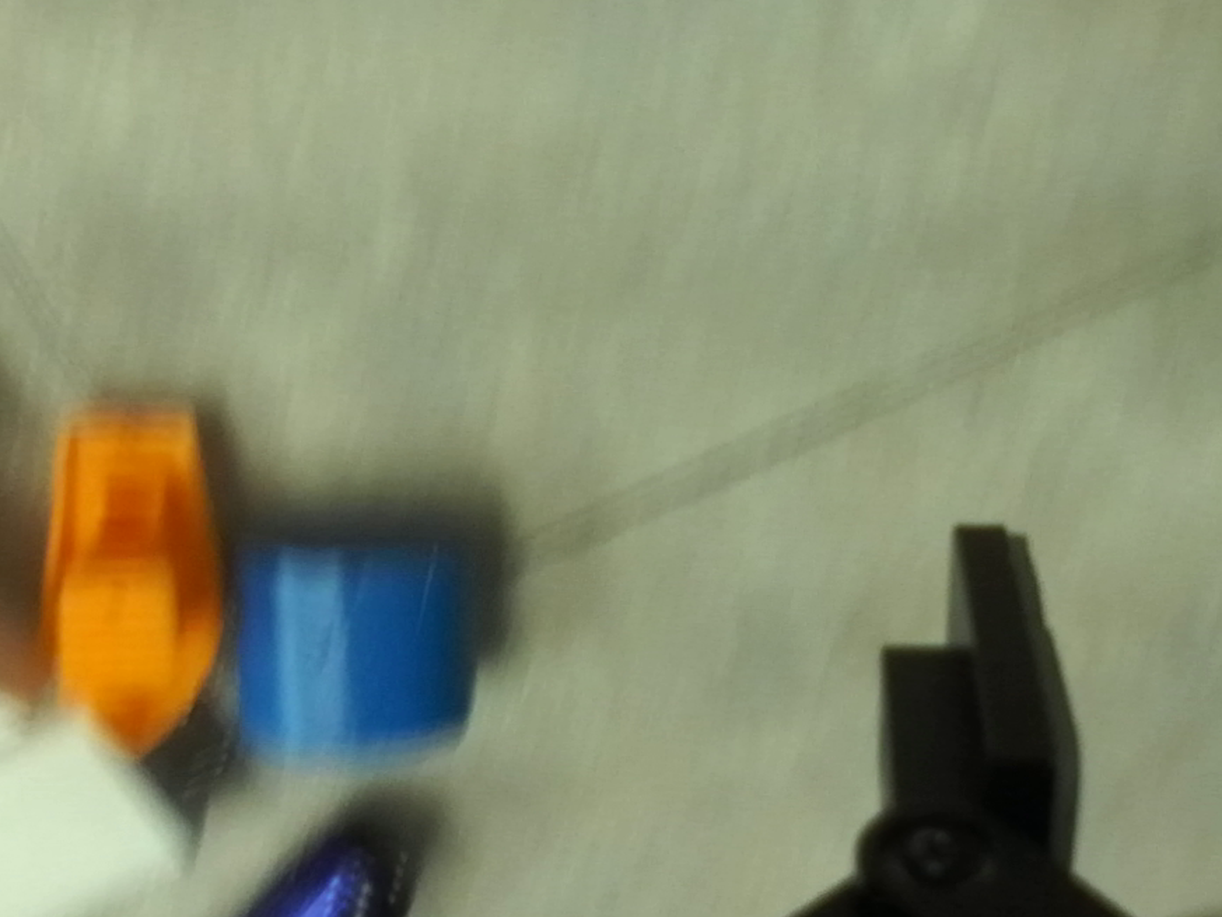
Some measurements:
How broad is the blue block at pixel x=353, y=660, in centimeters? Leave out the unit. 4.4
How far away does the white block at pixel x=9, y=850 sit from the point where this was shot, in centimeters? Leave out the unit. 27.9
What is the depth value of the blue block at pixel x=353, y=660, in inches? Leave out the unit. 11.0
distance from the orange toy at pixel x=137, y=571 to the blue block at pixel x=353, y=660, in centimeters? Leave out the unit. 4.1
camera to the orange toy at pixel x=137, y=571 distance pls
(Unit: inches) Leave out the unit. 10.2
